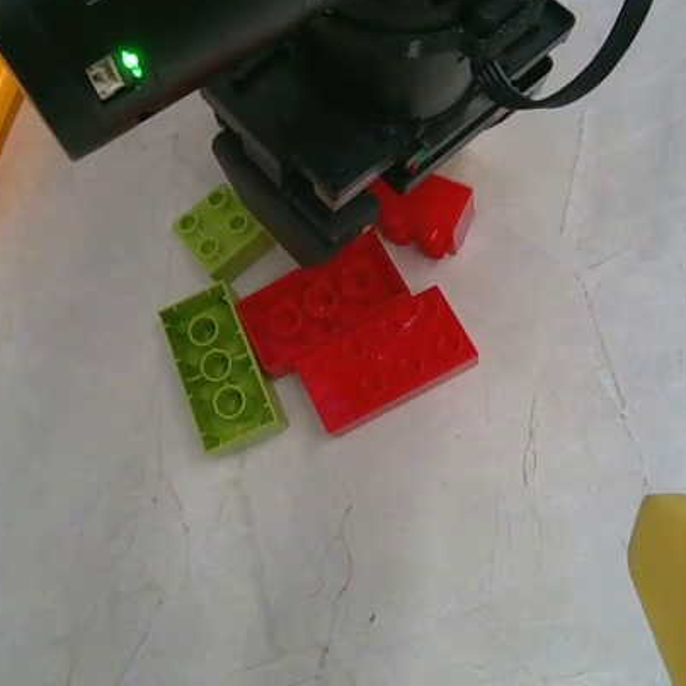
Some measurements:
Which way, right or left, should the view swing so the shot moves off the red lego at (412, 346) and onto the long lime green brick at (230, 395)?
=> Left.
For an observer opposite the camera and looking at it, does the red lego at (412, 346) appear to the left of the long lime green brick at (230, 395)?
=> Yes.
